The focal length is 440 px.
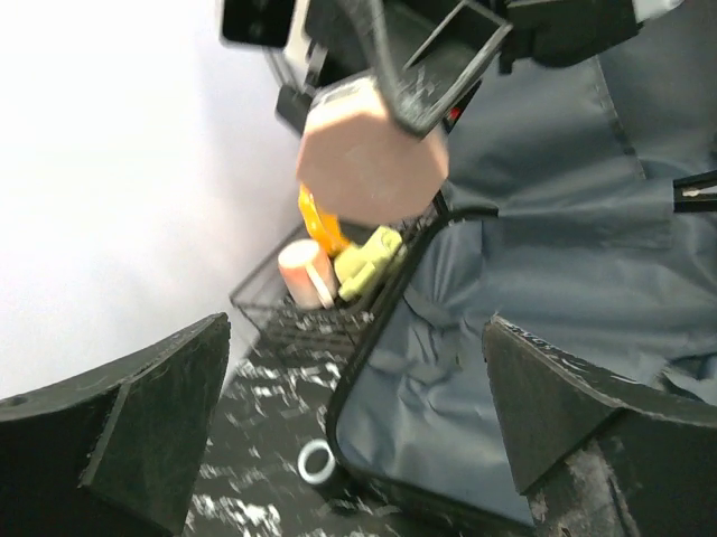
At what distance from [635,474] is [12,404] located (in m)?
0.105

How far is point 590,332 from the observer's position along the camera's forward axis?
525mm

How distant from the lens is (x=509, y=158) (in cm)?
64.3

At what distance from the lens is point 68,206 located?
511mm

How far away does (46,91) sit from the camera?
490 mm

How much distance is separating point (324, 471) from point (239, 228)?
433 mm

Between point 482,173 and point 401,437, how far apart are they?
16.09 inches

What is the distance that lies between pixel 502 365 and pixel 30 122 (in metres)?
0.569

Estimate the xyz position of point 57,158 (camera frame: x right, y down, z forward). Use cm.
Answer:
(-35.0, -13.3, 50.0)

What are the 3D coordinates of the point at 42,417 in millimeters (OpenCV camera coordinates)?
(-48, 22, 65)

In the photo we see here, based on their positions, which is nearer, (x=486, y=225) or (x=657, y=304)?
(x=657, y=304)

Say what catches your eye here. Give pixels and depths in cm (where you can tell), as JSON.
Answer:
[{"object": "wire basket", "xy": [263, 302]}, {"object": "octagonal pink jar", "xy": [370, 163], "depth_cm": 18.2}]

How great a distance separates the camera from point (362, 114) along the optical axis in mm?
167

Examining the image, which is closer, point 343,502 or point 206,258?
point 343,502

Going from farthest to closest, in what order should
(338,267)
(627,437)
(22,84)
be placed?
(338,267), (22,84), (627,437)

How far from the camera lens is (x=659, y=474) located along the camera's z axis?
0.062m

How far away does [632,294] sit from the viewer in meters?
0.545

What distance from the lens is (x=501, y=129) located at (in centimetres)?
62.9
